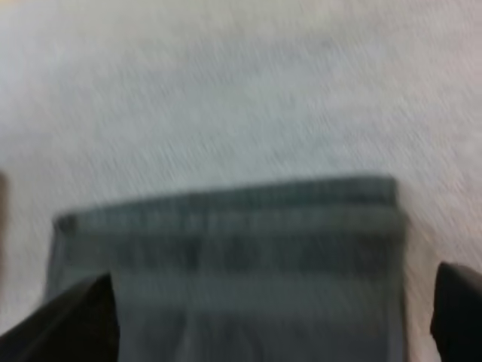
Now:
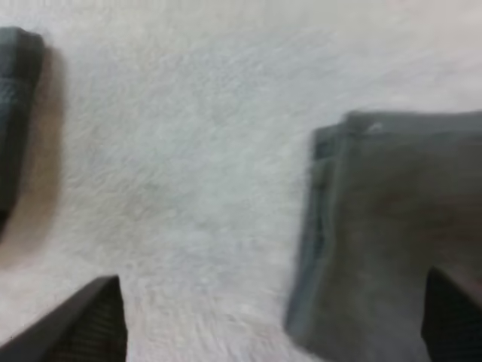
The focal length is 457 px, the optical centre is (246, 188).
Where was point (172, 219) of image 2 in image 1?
hidden
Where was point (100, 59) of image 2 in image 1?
[36, 164]
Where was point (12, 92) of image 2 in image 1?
out of view
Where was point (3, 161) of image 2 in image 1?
out of view
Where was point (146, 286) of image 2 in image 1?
out of view
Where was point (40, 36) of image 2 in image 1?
out of view
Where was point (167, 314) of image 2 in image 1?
out of view
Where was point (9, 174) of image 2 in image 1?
out of view
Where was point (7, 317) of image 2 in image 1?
out of view
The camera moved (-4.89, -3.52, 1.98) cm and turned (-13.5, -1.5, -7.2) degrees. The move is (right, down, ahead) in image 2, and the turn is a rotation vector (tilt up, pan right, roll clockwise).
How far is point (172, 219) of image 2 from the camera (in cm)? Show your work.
Match in image 1: hidden, so can't triangulate
Estimated depth ≈ 34.6 cm
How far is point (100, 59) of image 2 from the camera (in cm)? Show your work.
Match in image 1: (36, 164)
Lens distortion: small
With the camera's turn undone = (36, 164) rotated by (13.5, 1.5, 7.2) degrees = (52, 27)
Shift in x = 52 - 100 = -48 px
Pixels from centre = 52 - 246 = -194 px
Depth = (focal length × move right - pixels from centre × move ahead) / shift = (457 × (-4.89) - (-194) × 1.98) / (-48) = (-2234.73 - (-384.12)) / (-48) = -1850.61 / (-48) = 38.6 cm
